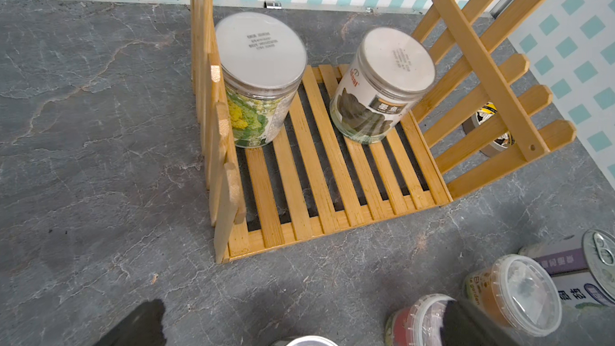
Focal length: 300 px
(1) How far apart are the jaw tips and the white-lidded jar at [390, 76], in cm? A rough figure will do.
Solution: 25 centimeters
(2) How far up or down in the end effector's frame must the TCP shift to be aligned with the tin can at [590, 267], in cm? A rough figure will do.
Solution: 16 centimeters down
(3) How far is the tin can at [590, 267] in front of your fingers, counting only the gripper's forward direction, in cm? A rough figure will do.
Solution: 16 centimeters
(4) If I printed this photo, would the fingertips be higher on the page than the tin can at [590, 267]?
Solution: no
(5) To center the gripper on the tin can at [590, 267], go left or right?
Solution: right
